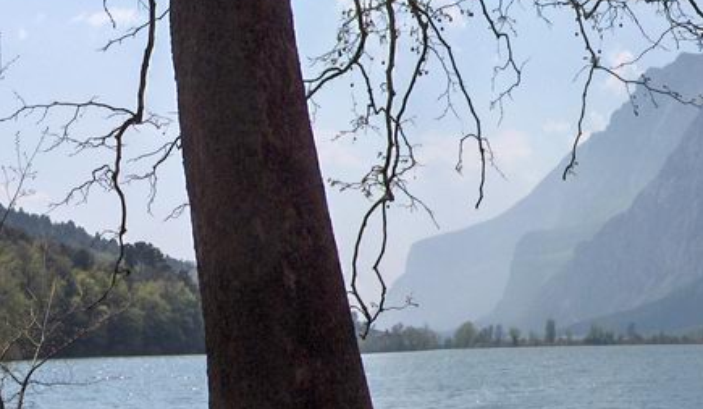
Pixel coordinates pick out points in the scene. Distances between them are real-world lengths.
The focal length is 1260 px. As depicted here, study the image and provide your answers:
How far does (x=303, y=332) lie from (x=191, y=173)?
156 centimetres

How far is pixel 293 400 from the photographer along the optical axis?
30.4 ft

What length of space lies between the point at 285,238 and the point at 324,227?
0.39 metres

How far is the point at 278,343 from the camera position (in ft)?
30.6

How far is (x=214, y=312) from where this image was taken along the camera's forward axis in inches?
377

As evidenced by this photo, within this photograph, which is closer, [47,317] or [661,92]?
[661,92]

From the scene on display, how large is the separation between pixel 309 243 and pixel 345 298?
0.54 meters

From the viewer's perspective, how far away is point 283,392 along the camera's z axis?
9.27 m

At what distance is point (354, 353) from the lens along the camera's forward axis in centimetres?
953

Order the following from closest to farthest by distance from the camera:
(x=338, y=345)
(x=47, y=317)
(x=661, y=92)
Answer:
(x=338, y=345) < (x=661, y=92) < (x=47, y=317)

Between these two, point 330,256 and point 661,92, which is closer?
point 330,256

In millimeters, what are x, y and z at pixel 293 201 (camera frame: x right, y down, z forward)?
(-433, -24, 9545)

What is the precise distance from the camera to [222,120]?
959 cm

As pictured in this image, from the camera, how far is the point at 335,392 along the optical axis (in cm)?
936

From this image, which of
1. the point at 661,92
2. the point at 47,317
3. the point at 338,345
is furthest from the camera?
the point at 47,317

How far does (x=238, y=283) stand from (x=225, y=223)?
1.53 ft

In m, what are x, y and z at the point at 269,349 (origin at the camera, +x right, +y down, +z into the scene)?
(-0.60, 1.07, 9.32)

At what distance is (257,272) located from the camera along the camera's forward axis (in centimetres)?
938

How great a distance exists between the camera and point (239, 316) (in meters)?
9.41

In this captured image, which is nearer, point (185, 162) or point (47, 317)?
point (185, 162)

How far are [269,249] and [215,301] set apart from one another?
0.58 meters

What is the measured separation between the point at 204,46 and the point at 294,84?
75cm

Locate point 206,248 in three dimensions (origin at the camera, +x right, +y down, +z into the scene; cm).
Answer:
(-109, 33, 965)
